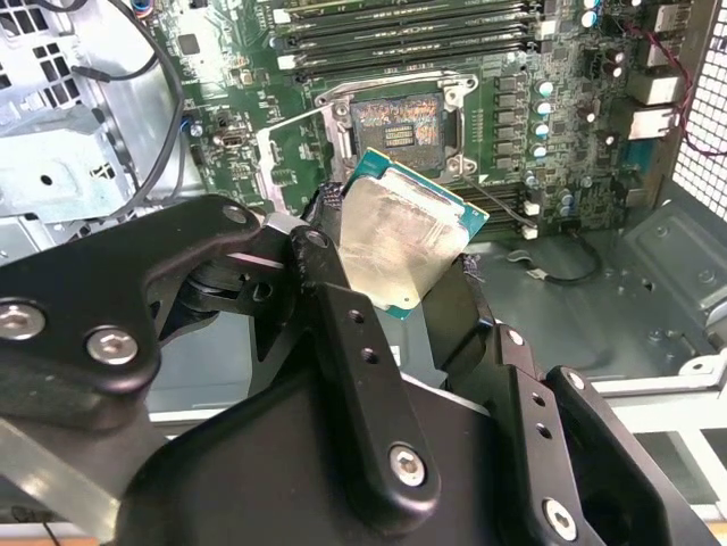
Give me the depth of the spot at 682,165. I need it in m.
I'd say 0.264 m.
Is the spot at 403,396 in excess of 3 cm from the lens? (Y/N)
Y
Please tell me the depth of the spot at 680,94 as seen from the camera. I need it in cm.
Roughly 25.3 cm.
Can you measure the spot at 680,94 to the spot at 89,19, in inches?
Straight line: 14.0 in.
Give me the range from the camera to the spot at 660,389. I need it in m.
0.221 m from the camera.
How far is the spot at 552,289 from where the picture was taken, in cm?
I'd estimate 29.9 cm.
